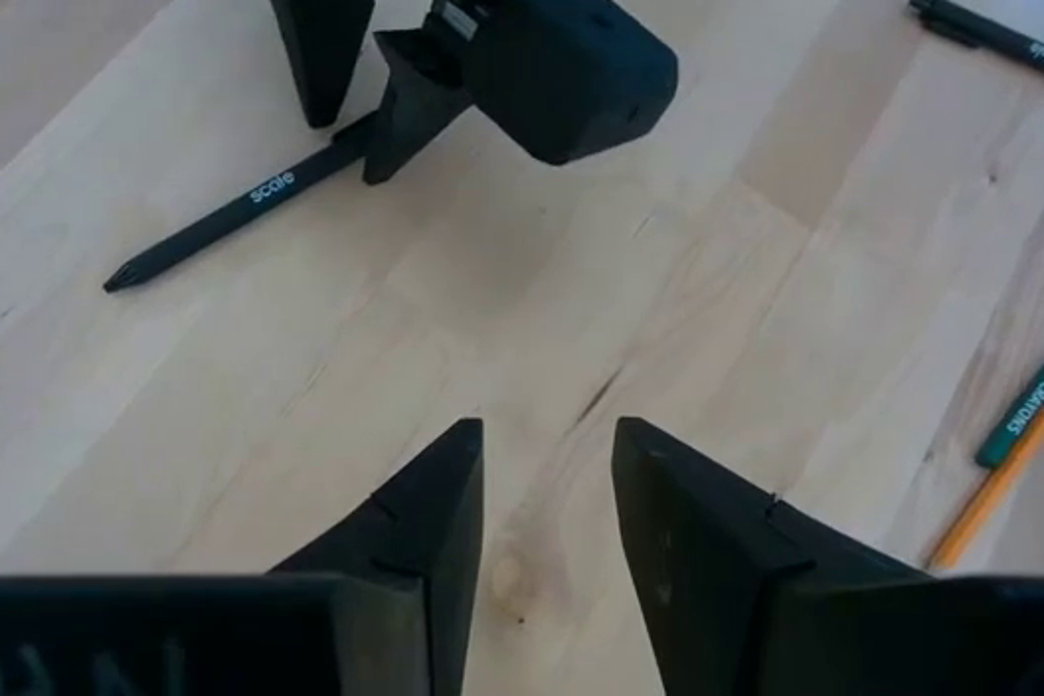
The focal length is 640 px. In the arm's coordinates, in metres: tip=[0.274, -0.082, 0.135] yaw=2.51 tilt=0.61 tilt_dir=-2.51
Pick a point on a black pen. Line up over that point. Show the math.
Black pen: pixel (954, 22)
Spot straight below the gripper: (439, 477)
Offset right in the picture ~ 0.255 m
Offset up in the picture ~ 0.225 m
Picture right, in the arm's axes = (cos(yaw), sin(yaw)) = (cos(2.51), sin(2.51)) = (-0.807, 0.590)
Picture up, in the arm's axes = (-sin(yaw), cos(yaw)) = (-0.590, -0.807)
Move = offset right * picture right + offset up * picture up = 0.255 * (-0.807, 0.590) + 0.225 * (-0.590, -0.807) = (-0.339, -0.031) m
Target = tip + move = (0.274, -0.082) + (-0.339, -0.031) = (-0.065, -0.113) m
Length of the move = sqrt((-0.339)**2 + (-0.031)**2) = 0.340 m
Lined up already (within 0.02 m)? 0.340 >= 0.02, so no
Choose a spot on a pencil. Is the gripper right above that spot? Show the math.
Pencil: pixel (1003, 477)
Spot straight below the gripper: (439, 477)
Offset right in the picture ~ 0.252 m
Offset up in the picture ~ 0.000 m
Picture right, in the arm's axes = (cos(yaw), sin(yaw)) = (cos(2.51), sin(2.51)) = (-0.807, 0.590)
Picture up, in the arm's axes = (-sin(yaw), cos(yaw)) = (-0.590, -0.807)
Move = offset right * picture right + offset up * picture up = 0.252 * (-0.807, 0.590) + 0.000 * (-0.590, -0.807) = (-0.203, 0.149) m
Target = tip + move = (0.274, -0.082) + (-0.203, 0.149) = (0.071, 0.067) m
Length of the move = sqrt((-0.203)**2 + 0.149**2) = 0.252 m
Lined up (within 0.02 m)? 0.252 >= 0.02, so no
